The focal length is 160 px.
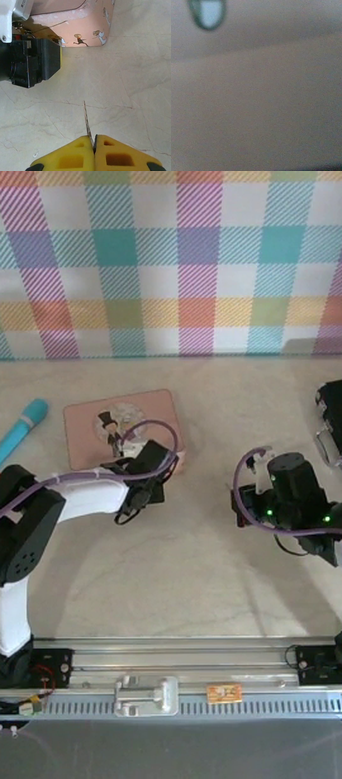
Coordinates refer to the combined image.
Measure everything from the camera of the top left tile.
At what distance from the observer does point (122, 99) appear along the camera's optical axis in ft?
0.743

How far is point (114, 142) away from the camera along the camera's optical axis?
81 mm

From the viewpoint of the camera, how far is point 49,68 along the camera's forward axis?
235 millimetres

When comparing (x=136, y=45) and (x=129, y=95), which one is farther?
(x=136, y=45)

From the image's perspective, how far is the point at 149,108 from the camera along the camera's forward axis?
0.683 ft

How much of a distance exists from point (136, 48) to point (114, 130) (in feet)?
0.408

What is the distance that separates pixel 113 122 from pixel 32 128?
135mm

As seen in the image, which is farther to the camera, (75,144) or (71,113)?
(71,113)

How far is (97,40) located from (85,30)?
2.9 centimetres

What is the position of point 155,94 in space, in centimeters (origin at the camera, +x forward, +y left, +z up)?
(21.1, -9.1, -1.1)

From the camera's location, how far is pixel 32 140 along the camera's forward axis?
0.860 ft

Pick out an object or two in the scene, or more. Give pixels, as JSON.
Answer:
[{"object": "key", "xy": [87, 118]}]

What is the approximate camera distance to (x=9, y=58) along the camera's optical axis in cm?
20.1

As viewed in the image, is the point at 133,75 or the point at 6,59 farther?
the point at 133,75

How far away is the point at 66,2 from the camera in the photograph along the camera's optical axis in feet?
0.694

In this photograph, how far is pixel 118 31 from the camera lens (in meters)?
0.267

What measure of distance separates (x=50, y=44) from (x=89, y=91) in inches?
3.49

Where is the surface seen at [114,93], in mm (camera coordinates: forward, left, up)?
(234, -41, -11)
